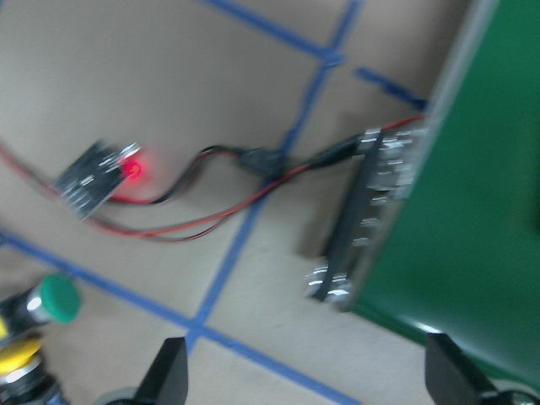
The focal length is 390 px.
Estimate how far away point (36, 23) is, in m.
0.29
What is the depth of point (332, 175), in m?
0.31
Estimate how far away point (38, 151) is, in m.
0.30
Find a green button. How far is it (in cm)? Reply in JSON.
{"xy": [61, 297], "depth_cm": 28.7}
